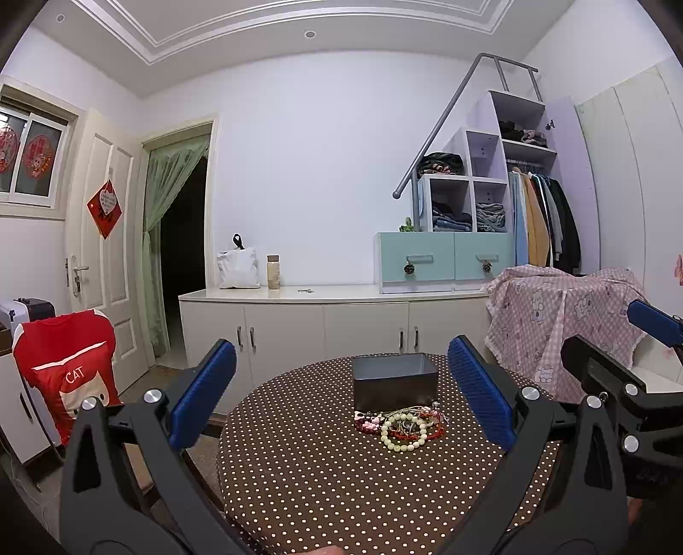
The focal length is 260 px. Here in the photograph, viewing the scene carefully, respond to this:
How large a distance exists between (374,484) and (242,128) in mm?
2008

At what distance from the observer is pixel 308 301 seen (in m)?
1.15

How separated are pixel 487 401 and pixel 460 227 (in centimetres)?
129.2

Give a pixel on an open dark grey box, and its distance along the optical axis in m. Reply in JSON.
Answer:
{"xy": [395, 381], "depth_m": 0.384}

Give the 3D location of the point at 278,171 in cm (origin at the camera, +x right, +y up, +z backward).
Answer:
(-41.3, 60.1, -160.7)

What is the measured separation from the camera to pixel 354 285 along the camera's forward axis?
1575mm

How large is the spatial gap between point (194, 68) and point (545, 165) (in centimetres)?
285.2

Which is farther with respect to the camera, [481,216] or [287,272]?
[287,272]

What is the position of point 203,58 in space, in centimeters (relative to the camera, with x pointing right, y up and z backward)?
(-115.4, 170.7, -146.3)

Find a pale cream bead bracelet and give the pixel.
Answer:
[403,435]

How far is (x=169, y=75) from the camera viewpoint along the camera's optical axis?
1509 millimetres

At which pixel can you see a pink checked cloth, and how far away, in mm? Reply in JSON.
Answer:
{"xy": [563, 316], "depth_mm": 645}

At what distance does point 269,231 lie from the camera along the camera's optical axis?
1612 mm

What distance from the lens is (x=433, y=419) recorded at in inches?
13.38

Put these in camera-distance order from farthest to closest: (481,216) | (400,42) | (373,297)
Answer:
(400,42) → (481,216) → (373,297)

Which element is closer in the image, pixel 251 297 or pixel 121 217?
pixel 251 297

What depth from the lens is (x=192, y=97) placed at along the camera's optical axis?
5.405ft

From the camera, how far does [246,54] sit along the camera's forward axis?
1543 mm

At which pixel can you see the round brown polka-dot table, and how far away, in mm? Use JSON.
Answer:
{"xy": [307, 478], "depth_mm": 235}

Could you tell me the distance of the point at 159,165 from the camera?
1817 millimetres

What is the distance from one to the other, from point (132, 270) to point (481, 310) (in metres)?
2.45
